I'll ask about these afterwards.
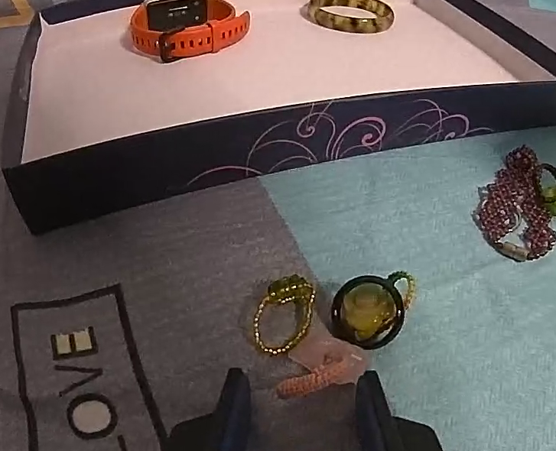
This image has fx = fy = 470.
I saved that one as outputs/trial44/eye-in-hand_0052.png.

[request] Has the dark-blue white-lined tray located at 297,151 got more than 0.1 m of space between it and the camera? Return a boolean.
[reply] True
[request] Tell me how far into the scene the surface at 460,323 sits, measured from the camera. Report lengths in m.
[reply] 0.143 m.
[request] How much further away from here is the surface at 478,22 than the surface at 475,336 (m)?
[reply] 0.158 m.
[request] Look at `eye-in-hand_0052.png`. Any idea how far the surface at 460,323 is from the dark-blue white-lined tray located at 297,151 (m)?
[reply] 0.092 m.
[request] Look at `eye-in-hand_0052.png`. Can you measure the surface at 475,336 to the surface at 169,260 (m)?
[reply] 0.105 m.
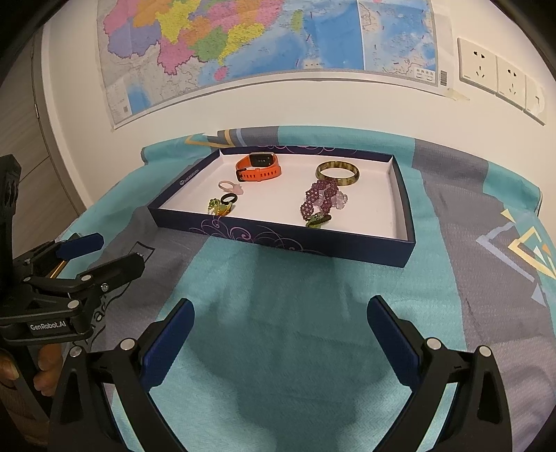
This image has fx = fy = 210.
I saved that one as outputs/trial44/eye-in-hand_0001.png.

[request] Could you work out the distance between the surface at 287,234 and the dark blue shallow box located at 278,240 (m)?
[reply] 0.014 m.
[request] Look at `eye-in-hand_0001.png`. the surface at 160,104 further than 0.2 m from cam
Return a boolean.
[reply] True
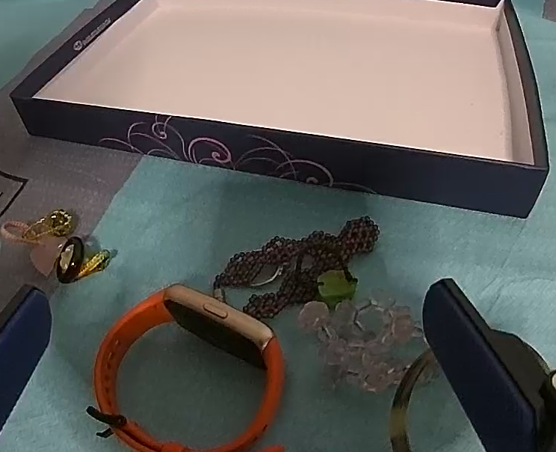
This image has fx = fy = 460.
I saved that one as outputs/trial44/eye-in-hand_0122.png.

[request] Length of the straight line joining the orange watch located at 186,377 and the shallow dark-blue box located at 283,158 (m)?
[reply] 0.105 m.
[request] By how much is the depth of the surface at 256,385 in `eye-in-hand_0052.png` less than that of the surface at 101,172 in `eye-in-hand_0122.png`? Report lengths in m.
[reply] 0.108 m.
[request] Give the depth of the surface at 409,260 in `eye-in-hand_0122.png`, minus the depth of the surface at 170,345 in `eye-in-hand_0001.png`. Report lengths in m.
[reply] 0.108 m.
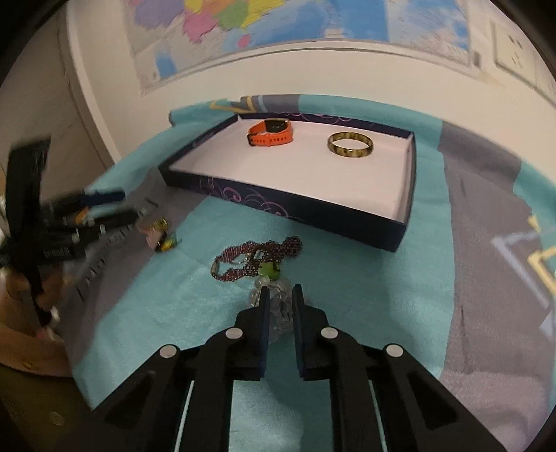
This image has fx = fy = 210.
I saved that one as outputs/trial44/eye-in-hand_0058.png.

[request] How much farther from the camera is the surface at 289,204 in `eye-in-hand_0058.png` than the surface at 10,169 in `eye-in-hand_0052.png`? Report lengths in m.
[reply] 0.028 m.
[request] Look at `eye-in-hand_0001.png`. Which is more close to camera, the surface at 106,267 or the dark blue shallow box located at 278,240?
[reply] The surface at 106,267.
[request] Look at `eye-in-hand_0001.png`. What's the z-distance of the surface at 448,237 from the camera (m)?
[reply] 0.179 m.
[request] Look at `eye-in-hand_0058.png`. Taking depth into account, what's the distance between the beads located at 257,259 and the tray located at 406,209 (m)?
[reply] 0.122 m.
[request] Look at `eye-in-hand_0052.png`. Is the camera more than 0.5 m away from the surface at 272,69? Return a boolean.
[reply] False
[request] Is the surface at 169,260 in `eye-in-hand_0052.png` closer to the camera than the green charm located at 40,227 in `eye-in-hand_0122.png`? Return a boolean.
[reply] True
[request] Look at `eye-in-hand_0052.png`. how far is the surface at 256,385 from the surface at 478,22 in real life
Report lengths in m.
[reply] 0.299 m.
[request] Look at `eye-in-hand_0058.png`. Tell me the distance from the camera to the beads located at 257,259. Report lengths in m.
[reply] 0.162 m.
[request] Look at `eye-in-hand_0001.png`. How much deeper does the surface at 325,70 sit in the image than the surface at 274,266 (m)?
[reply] 0.088 m.
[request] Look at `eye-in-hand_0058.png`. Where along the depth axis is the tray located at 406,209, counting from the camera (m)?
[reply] 0.141 m.
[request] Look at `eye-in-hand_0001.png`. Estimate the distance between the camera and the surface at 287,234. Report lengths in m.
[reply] 0.182 m.
